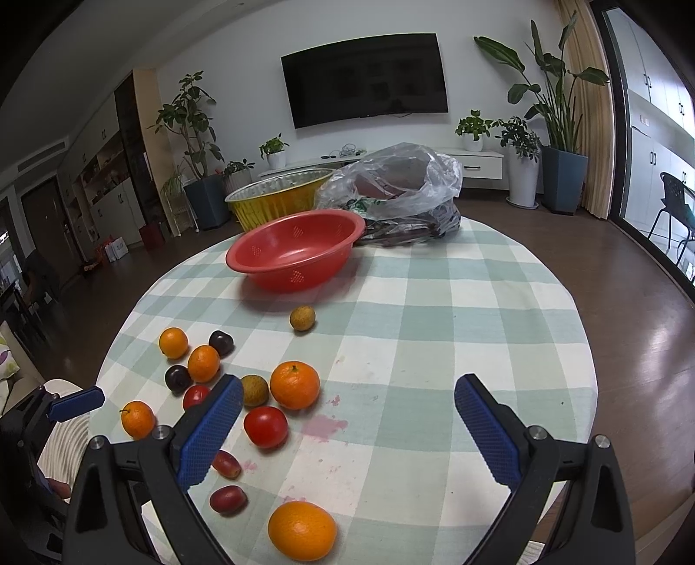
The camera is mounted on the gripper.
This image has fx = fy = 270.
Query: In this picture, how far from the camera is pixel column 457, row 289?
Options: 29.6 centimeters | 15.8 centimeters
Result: 29.6 centimeters
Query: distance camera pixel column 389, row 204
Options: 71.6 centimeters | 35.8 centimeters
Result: 35.8 centimeters
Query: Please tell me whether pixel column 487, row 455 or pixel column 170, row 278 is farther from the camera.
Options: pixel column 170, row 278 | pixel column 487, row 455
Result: pixel column 170, row 278
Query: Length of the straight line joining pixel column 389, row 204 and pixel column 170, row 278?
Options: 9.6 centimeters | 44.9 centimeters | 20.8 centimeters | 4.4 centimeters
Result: 44.9 centimeters
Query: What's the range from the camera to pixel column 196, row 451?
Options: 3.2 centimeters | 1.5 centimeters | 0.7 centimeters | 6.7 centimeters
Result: 6.7 centimeters
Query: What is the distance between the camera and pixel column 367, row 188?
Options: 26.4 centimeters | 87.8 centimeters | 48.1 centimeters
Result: 48.1 centimeters
